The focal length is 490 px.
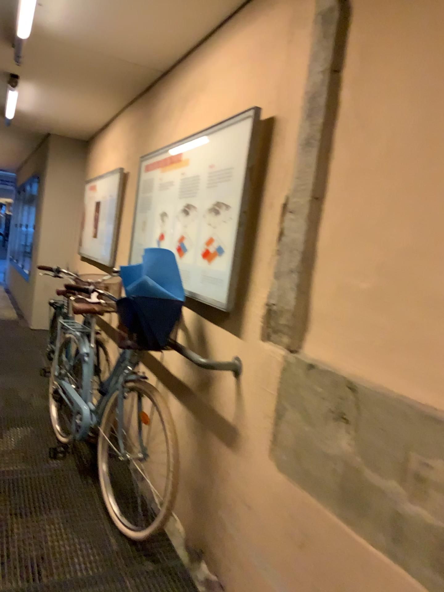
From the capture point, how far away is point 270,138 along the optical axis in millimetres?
2086

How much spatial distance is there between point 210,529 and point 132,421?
596 millimetres

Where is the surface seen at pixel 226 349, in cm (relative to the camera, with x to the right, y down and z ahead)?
(2, 27, 221)

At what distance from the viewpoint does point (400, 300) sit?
1.41m

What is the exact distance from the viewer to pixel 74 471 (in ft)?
9.09

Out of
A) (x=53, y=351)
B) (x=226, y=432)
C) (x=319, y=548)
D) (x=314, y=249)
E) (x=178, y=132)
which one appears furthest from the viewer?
(x=53, y=351)

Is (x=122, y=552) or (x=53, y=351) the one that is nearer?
(x=122, y=552)

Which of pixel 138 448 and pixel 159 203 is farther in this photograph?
pixel 159 203

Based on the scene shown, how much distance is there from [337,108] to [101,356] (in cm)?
197

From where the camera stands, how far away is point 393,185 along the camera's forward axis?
1.47 m

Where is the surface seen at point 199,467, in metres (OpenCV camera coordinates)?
(-0.11, 0.86, 2.35)

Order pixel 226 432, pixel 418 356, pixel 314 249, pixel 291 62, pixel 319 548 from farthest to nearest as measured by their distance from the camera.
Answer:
pixel 226 432 > pixel 291 62 > pixel 314 249 > pixel 319 548 > pixel 418 356

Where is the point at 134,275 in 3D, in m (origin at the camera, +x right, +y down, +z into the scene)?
(-0.41, -0.07, 2.30)

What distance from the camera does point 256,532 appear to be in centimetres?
182

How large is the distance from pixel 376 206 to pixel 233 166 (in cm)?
87

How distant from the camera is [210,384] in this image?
2.34 metres

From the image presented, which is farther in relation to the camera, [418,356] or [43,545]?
[43,545]

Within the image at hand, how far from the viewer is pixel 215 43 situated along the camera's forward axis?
2791mm

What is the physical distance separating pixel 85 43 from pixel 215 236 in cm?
176

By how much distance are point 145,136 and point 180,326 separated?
1.85 meters

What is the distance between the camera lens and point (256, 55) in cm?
231

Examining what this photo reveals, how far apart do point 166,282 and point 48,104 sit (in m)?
3.09

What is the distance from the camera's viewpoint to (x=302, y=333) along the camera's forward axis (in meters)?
1.81
